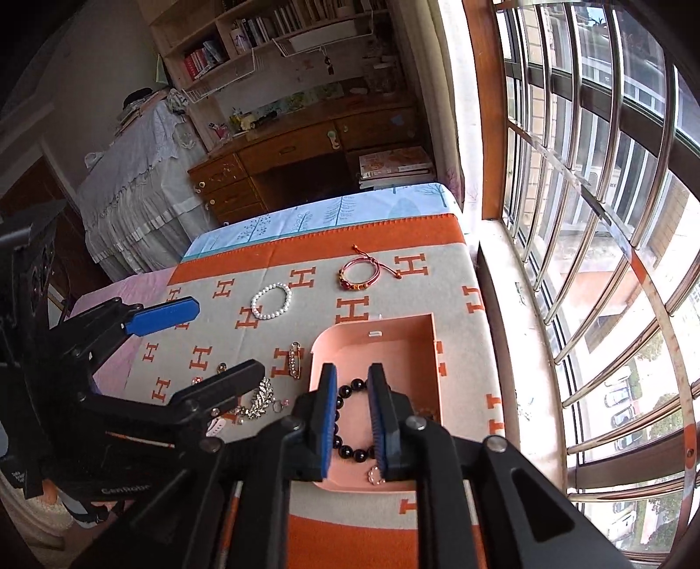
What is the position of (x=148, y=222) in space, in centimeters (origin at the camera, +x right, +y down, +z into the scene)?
(-127.3, -50.0, 127.6)

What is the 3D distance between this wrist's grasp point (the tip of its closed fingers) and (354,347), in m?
0.195

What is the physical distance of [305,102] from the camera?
1.269 m

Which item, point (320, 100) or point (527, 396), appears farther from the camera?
point (320, 100)

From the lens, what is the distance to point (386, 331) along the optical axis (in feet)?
0.995

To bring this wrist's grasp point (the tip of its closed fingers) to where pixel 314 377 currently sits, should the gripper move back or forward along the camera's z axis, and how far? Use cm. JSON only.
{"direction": "forward", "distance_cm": 14.2}

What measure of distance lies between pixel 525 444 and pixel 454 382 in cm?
41.7

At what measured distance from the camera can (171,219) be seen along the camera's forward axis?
1269 millimetres

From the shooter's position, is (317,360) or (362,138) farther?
(362,138)

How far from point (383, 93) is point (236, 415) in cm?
136.1

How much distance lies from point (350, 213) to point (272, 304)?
0.241 metres

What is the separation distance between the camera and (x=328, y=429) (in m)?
0.078

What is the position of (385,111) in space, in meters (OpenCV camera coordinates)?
(0.139, -0.761, 0.872)

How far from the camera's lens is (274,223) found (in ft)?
1.889

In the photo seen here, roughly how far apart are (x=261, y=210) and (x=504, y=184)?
1168 millimetres

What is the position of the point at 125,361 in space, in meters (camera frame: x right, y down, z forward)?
(-0.766, 0.204, 0.649)

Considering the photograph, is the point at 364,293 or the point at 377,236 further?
the point at 377,236

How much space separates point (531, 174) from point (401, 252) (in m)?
0.576

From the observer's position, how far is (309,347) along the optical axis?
0.348 metres

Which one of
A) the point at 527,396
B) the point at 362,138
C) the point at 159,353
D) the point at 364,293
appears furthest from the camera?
the point at 362,138

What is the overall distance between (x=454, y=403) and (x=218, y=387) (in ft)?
0.766

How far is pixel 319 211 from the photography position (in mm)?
550

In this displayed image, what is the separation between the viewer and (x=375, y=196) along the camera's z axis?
53.2cm

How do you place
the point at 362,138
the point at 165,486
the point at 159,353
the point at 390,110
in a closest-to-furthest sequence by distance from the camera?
the point at 165,486, the point at 159,353, the point at 390,110, the point at 362,138

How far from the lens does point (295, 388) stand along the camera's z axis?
316 mm

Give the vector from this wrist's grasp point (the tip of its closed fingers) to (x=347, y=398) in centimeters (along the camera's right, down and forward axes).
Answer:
(-0.5, 7.2, 15.7)

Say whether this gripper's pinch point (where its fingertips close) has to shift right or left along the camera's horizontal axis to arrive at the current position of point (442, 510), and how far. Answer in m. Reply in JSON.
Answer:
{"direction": "right", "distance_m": 0.020}
